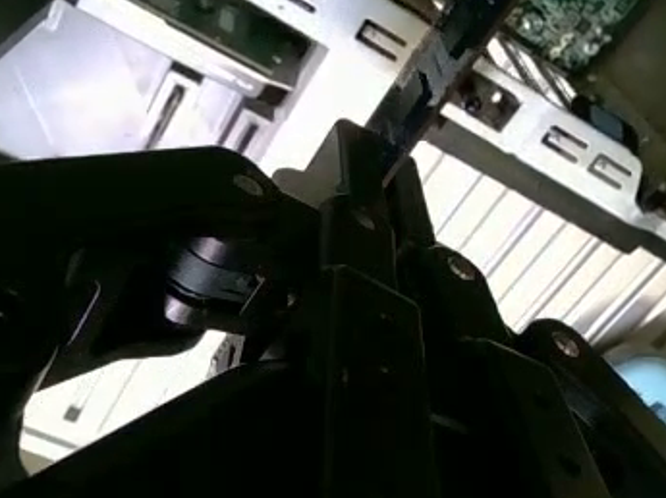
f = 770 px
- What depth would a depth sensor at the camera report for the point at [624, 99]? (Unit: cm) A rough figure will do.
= 31
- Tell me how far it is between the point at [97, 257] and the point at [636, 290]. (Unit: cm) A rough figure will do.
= 39
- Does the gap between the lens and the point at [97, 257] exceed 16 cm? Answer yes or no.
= No.
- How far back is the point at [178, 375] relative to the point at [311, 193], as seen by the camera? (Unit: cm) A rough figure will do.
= 33
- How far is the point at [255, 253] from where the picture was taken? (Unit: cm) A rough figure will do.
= 11
